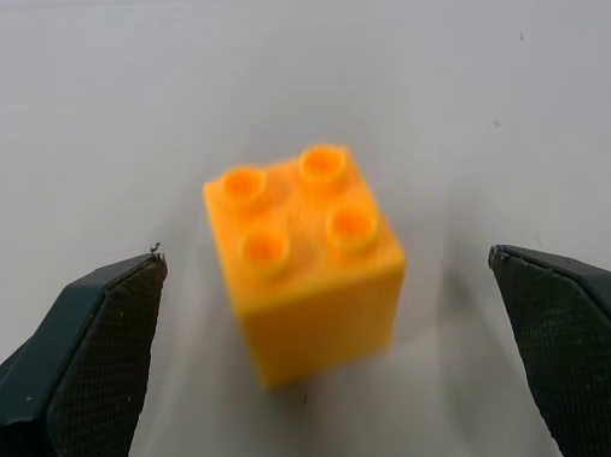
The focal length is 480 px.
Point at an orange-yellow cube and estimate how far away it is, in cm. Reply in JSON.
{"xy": [310, 255], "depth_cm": 9.1}
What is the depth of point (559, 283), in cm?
7.7
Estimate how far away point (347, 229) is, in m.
0.093
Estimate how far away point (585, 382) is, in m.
0.069
